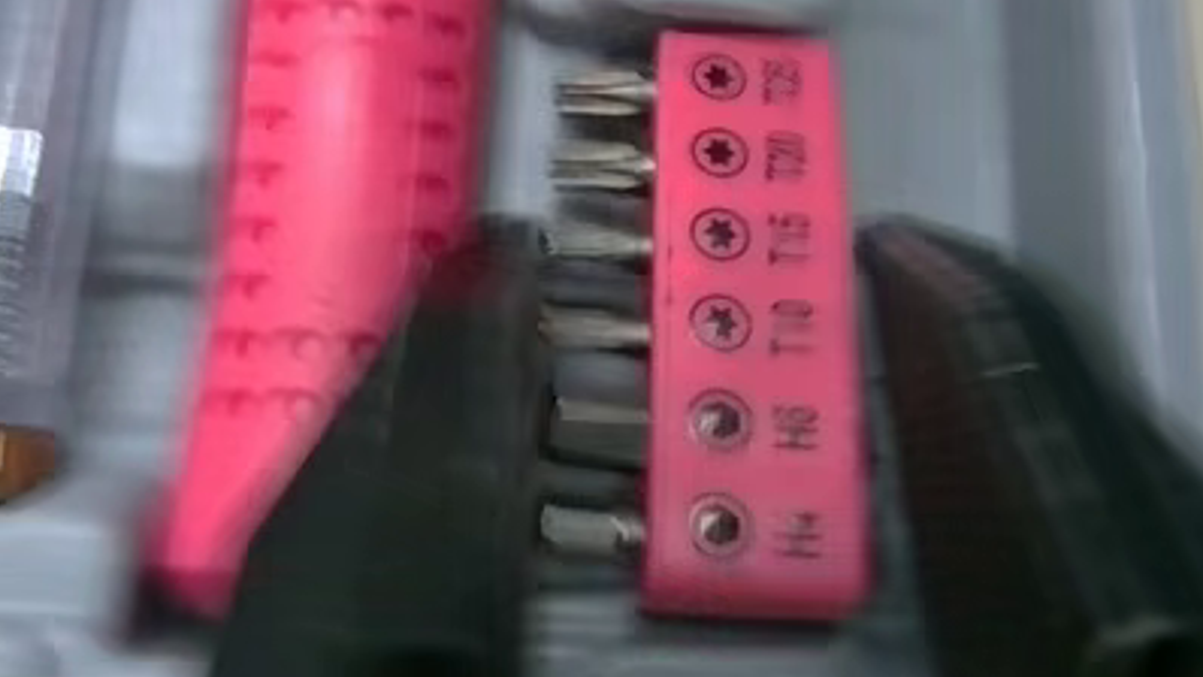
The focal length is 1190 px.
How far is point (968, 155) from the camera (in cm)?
11.3
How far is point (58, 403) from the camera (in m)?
0.093
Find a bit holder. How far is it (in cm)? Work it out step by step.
Location: (754, 333)
Endpoints: (754, 616), (766, 33)
Size in the image = √((766 − 754)² + (616 − 33)²) = 583 px
True size ≈ 4.7 cm
Distance from the camera = focal length × true size ÷ size in the image = 1190 × 4.7 ÷ 583 = 9.6 cm
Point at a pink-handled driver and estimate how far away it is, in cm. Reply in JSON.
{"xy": [346, 16], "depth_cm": 9.5}
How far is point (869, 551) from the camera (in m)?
0.086
